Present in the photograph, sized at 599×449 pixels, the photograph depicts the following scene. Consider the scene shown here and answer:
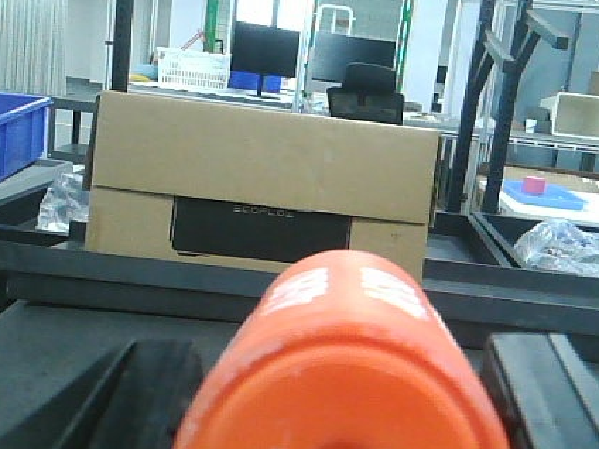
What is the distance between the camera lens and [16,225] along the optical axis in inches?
55.56

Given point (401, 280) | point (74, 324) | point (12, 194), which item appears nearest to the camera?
point (401, 280)

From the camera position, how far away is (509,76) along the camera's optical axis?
1670 mm

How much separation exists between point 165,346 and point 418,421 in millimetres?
40

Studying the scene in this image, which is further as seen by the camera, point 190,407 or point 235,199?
point 235,199

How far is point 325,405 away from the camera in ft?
0.28

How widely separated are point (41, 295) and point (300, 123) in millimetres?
403

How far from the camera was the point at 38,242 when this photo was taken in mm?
1141

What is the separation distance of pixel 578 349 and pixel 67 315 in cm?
67.3

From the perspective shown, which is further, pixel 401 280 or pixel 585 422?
pixel 401 280

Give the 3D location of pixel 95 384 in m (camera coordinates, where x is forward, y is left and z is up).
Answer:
(0.094, 0.026, -0.021)

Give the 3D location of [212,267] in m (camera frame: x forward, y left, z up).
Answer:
(0.914, 0.112, -0.055)

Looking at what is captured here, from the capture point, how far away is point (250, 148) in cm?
90.8

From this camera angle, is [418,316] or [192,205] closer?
[418,316]

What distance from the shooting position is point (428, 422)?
0.08m

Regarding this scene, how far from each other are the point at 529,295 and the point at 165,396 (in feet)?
3.70

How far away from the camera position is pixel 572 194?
7.216ft

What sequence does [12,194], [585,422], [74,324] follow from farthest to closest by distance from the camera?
[12,194] > [74,324] > [585,422]

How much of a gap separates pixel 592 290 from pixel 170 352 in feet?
3.83

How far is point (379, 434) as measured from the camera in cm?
8.4

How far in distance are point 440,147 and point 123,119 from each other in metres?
0.41

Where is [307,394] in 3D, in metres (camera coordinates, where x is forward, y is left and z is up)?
(0.084, -0.001, -0.020)

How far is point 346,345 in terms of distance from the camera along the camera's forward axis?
0.09 metres
